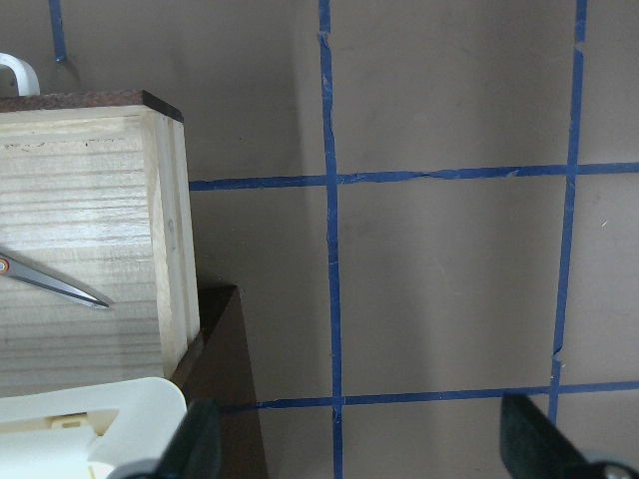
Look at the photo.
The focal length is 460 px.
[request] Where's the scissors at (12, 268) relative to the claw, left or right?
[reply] left
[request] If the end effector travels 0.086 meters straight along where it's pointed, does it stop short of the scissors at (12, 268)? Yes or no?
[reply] yes
